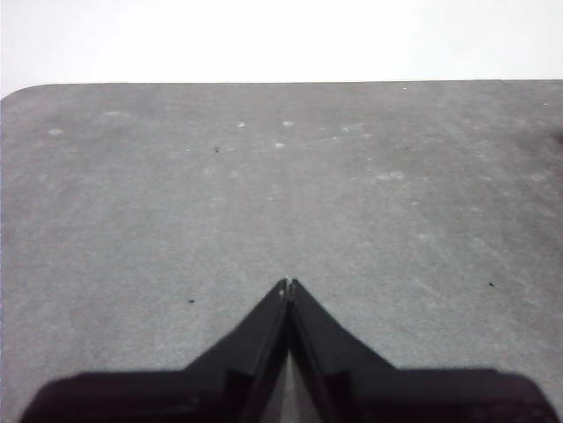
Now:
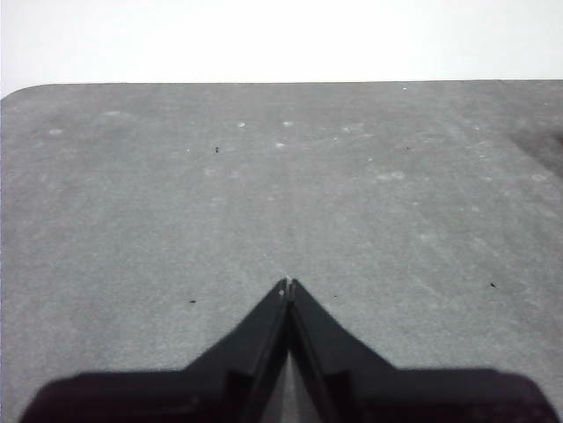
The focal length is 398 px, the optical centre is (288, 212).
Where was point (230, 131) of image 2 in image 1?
[229, 131]
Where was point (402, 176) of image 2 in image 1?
[401, 176]
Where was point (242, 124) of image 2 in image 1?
[242, 124]
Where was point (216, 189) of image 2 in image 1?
[216, 188]
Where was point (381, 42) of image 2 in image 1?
[381, 42]
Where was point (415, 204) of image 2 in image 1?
[414, 204]
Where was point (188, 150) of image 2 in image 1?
[188, 150]
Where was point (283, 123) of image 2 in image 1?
[283, 123]
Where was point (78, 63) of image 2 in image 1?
[78, 63]
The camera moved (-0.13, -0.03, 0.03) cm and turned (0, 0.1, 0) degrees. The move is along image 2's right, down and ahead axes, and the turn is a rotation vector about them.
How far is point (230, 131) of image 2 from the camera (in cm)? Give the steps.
Same point in image 1: (229, 131)
Lens distortion: small
Corrected for the turn = (229, 131) rotated by (0, -0.1, 0) degrees = (228, 131)
Shift in x = 228 − 230 = -2 px, too small to triangulate
Depth by eye ≈ 52.2 cm
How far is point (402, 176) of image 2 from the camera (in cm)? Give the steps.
Same point in image 1: (401, 176)
Lens distortion: small
Corrected for the turn = (401, 176) rotated by (0, -0.1, 0) degrees = (400, 176)
Shift in x = 400 − 402 = -2 px, too small to triangulate
Depth by eye ≈ 42.7 cm
